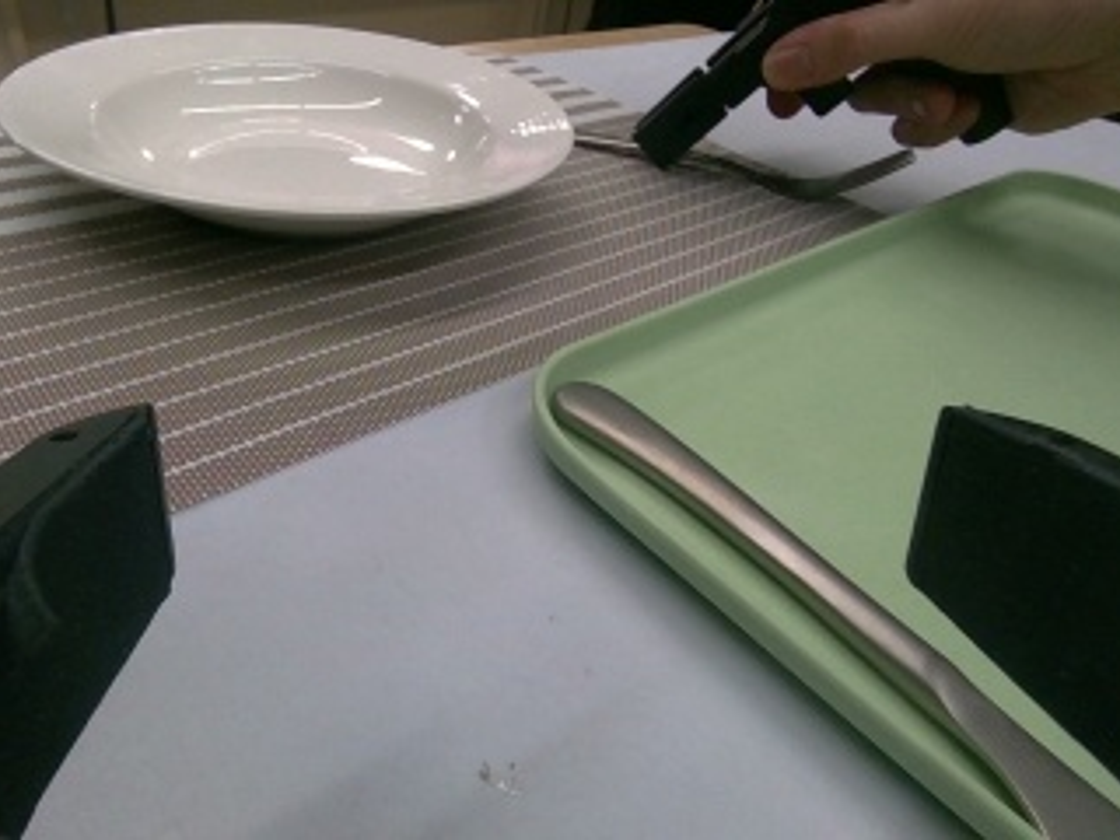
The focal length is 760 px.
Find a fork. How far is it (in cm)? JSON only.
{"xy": [810, 187], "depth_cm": 37.0}
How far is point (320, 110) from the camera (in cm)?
35.1
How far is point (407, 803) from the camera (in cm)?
13.0
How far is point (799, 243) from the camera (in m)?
0.32
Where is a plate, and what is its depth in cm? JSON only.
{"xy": [281, 117], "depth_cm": 34.3}
